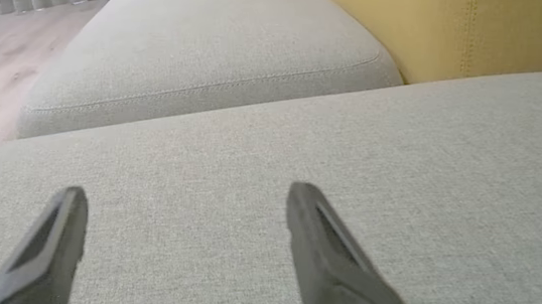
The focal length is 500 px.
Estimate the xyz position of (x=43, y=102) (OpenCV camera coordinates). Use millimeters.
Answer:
(-325, -73, 672)

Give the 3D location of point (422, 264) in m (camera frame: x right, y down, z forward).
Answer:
(0.073, 0.056, 0.261)

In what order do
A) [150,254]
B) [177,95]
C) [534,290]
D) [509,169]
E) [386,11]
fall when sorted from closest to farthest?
1. [534,290]
2. [150,254]
3. [509,169]
4. [177,95]
5. [386,11]

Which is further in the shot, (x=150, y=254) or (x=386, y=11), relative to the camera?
(x=386, y=11)

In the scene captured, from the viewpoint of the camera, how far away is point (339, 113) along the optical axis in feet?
1.441

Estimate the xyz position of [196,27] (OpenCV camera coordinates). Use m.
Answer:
(-0.122, -0.204, 0.810)

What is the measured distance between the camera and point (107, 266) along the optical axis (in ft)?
0.871

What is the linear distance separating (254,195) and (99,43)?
609mm

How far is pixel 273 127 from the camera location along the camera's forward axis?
0.417 metres

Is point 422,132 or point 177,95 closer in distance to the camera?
point 422,132

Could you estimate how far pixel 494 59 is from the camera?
0.630 m

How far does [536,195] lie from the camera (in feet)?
1.016

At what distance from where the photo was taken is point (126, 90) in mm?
670

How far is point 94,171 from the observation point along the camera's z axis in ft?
1.191

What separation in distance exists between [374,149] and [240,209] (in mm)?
116

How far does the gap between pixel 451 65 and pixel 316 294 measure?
61.8 cm

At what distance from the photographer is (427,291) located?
24.6 cm

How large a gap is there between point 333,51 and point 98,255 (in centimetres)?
51.6

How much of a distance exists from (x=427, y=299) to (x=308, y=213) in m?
0.165

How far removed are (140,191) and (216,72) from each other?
37.4 cm

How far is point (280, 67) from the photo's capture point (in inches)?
26.97

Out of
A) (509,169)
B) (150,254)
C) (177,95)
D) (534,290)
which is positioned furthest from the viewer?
(177,95)

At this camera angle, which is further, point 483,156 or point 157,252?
point 483,156
